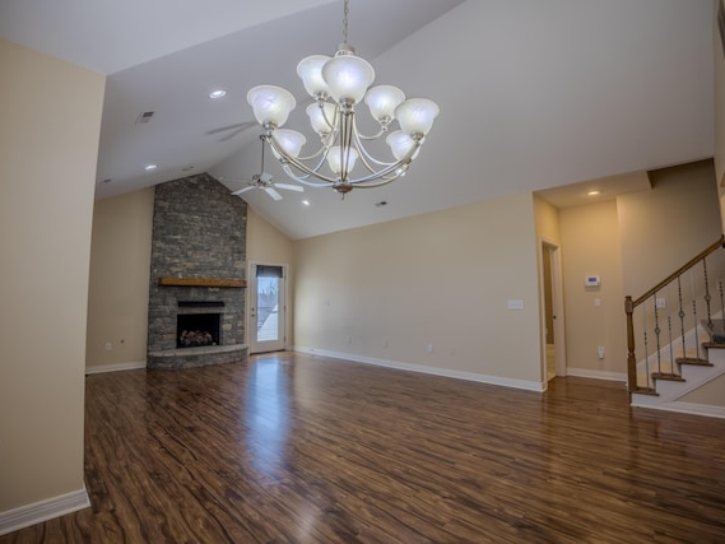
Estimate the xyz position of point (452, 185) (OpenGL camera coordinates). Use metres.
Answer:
(1.36, 1.30, -5.36)

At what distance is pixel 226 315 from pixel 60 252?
586 cm

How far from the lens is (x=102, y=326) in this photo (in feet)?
21.3

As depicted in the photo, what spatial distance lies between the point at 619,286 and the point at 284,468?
5385mm

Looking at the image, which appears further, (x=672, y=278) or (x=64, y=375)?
(x=672, y=278)

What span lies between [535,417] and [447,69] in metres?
3.75

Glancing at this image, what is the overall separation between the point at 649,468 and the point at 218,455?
330 cm

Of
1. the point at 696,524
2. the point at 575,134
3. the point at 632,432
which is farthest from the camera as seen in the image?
the point at 575,134

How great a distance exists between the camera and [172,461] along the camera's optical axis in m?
2.86

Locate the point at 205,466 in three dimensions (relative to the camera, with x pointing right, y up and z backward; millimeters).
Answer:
(-1177, -1471, -2757)

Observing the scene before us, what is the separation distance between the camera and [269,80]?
3.35 meters

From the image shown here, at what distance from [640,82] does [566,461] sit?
134 inches

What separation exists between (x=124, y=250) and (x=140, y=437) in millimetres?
4595

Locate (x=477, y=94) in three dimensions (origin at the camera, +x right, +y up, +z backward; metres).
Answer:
(1.24, 1.91, -3.86)

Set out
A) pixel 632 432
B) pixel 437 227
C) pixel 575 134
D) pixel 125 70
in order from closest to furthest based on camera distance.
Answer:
pixel 125 70 < pixel 632 432 < pixel 575 134 < pixel 437 227

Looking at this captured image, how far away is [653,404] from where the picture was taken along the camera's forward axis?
13.2 feet

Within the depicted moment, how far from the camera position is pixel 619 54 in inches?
122

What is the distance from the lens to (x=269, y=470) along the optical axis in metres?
2.67

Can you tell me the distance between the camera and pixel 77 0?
1.89 m

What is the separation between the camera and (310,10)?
8.08 feet

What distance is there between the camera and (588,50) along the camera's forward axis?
315 cm

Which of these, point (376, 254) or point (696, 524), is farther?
point (376, 254)

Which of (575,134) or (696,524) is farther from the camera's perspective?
(575,134)
